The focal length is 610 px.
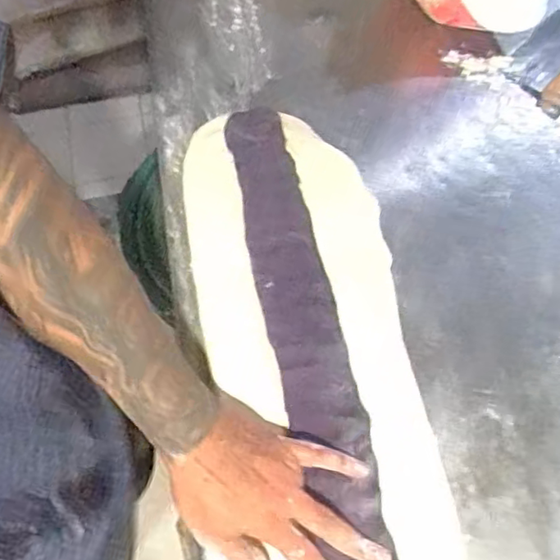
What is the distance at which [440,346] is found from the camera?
1.852 feet

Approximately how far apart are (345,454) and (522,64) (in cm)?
49.1

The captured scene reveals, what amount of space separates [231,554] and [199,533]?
0.093ft

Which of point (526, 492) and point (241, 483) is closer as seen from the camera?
point (241, 483)

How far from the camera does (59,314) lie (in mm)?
378

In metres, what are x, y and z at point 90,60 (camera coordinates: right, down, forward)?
(-0.521, -0.606, 1.699)

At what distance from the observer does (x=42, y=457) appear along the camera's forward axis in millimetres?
386

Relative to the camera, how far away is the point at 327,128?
0.69 m

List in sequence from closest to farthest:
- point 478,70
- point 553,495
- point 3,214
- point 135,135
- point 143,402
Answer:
point 3,214 < point 143,402 < point 553,495 < point 478,70 < point 135,135

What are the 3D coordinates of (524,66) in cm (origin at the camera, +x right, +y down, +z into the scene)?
(28.1, -24.6, 68.8)

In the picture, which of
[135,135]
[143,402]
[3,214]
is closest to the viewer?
[3,214]

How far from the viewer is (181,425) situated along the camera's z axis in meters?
0.43

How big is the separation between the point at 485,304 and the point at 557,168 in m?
0.18

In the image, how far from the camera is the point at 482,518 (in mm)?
500

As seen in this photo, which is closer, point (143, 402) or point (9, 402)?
point (9, 402)

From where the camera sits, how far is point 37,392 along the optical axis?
38.6 centimetres

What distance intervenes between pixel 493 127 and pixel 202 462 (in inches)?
18.69

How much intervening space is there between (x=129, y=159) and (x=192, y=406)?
147.4 centimetres

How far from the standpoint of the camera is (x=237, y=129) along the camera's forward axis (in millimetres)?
656

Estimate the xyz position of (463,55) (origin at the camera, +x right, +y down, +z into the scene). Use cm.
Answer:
(21.6, -26.5, 70.9)

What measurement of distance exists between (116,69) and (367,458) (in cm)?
147.6

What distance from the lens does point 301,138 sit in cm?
65.2

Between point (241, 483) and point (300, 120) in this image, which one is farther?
point (300, 120)
